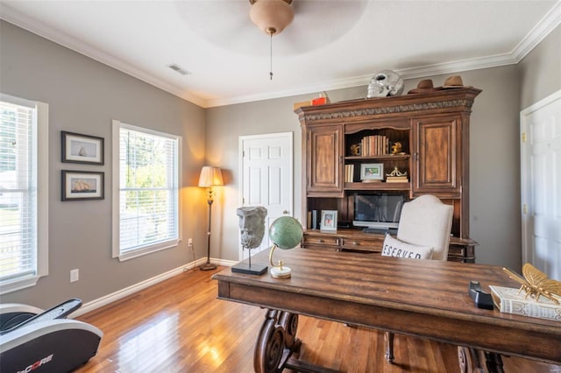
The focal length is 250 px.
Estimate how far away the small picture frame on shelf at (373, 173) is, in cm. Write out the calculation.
Edge pixels: (360, 172), (383, 172)
True size ~ 28.7 cm
Size in the image = 383 - 360 = 23 px
Depth = focal length * true size / size in the image = 250 * 28.7 / 23 = 312.0 cm
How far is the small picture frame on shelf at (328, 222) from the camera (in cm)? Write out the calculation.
Edge pixels: (329, 210), (329, 232)
True size ~ 27.7 cm
Size in the image = 232 - 210 = 22 px
Depth = focal length * true size / size in the image = 250 * 27.7 / 22 = 314.8 cm
